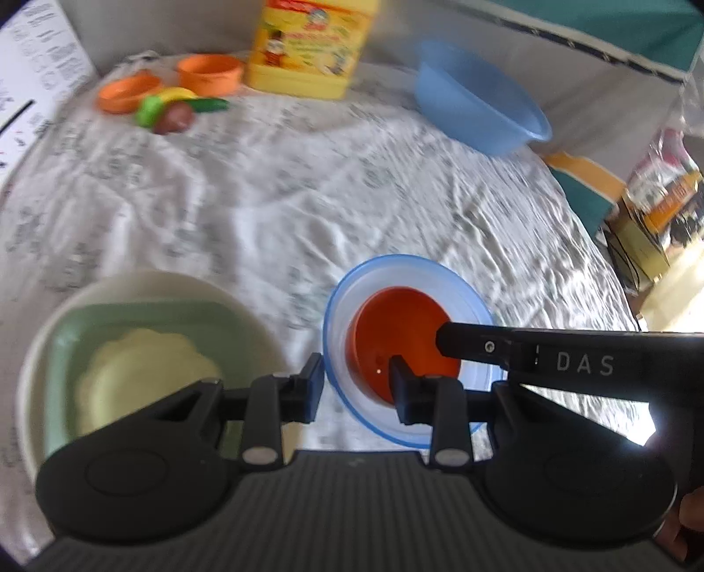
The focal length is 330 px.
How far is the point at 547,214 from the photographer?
1.480 ft

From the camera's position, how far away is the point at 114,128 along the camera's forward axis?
0.278 metres

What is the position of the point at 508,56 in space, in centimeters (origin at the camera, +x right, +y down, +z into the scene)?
(31.9, -47.1, 50.4)

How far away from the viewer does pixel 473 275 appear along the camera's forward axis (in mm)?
313

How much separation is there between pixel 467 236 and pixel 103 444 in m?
0.358

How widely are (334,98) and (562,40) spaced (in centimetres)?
51.8

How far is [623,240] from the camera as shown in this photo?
24.44 inches

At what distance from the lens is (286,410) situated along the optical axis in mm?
99

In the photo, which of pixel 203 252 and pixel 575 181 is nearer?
pixel 203 252

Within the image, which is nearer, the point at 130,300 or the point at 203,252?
the point at 130,300

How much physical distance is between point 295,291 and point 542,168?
0.573m

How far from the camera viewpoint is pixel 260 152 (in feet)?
1.035

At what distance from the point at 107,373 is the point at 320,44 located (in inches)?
17.33

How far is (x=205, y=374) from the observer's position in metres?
0.175

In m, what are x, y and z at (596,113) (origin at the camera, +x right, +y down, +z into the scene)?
(0.569, -0.398, 0.538)

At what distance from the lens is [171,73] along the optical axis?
365mm

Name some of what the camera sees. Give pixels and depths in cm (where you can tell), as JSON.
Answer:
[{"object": "clear blue-rimmed bowl", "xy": [342, 335]}, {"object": "large blue basin", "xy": [479, 101], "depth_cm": 38.4}, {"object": "cream plate", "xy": [145, 374], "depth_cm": 16.3}, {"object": "white bowl", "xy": [145, 285], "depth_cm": 18.6}, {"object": "yellow jug", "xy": [312, 44], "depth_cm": 35.3}, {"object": "green square plate", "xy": [66, 352]}]

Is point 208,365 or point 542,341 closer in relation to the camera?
point 542,341
